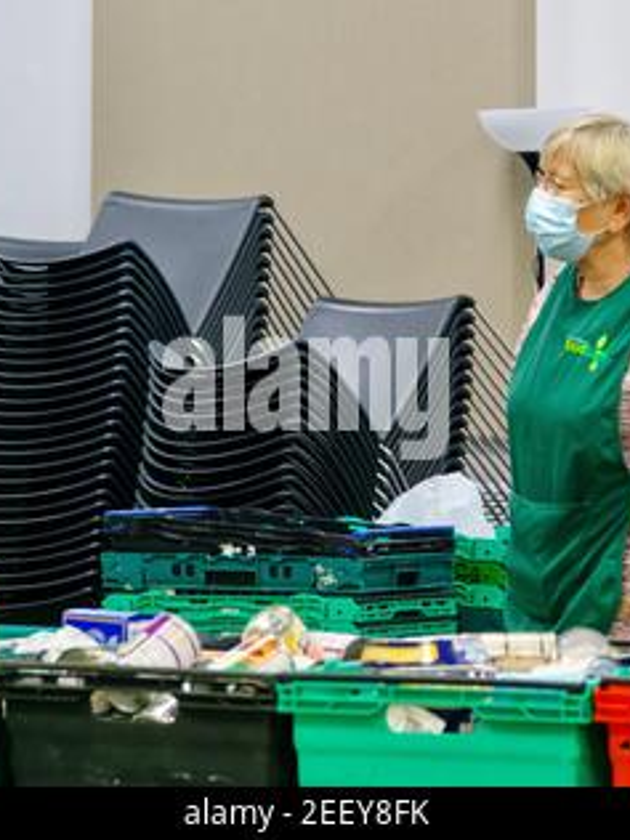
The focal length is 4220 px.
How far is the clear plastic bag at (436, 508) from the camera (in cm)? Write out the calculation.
Edges: (382, 512), (494, 530)
Physical size ≈ 19.3 cm
Size in pixels = √((494 - 382)² + (530 - 512)²) = 113 px
Depth = focal length × physical size / size in pixels = 4220 × 19.3 / 113 = 720.8 cm
